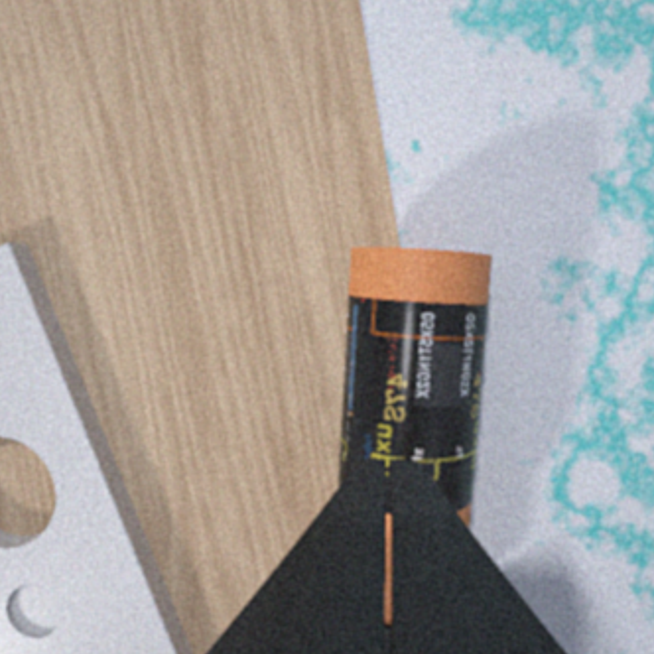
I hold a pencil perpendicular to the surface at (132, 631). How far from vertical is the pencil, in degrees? Roughly 0 deg
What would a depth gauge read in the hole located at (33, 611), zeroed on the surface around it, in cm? Roughly 0.3 cm
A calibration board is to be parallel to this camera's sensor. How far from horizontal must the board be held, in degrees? Roughly 9 deg
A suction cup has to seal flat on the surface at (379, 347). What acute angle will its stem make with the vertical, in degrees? Roughly 29 deg
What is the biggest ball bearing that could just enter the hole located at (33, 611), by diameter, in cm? Roughly 2.2 cm
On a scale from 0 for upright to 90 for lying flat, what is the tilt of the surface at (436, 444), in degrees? Roughly 69 deg
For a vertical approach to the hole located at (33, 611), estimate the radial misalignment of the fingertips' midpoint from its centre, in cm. Roughly 16.8 cm
